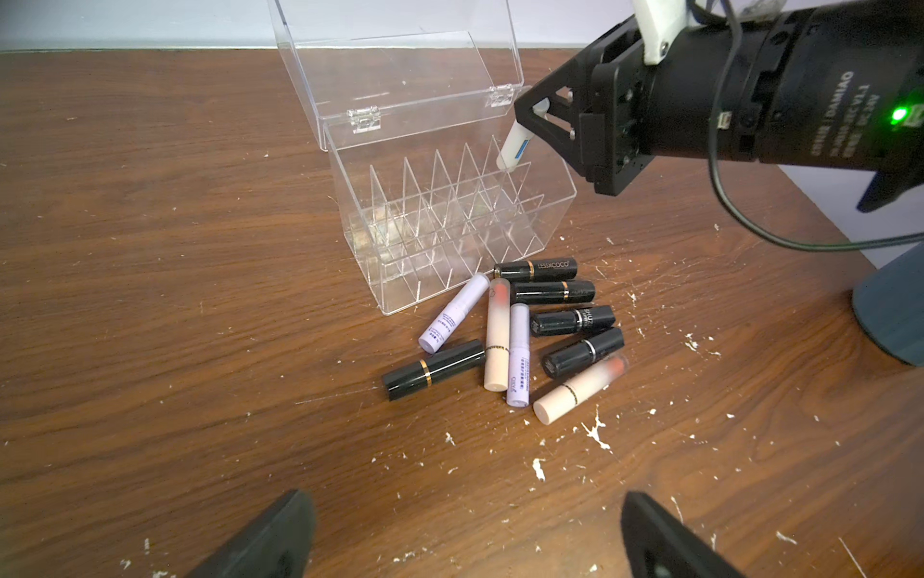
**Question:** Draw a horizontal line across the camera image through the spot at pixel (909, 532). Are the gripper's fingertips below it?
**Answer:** No.

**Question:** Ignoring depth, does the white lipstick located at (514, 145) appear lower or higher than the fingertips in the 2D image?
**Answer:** In the 2D image, the white lipstick located at (514, 145) appears higher than the fingertips.

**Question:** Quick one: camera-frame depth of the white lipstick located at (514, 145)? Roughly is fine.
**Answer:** Measured from the camera, the white lipstick located at (514, 145) is 11 in away.

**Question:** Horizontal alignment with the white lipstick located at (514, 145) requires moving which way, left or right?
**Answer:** To bring the tool in line with the white lipstick located at (514, 145), nudge it right.

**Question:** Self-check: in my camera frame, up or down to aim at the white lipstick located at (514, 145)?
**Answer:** To point straight at the white lipstick located at (514, 145), the robot's hand shifts in its camera picture up.

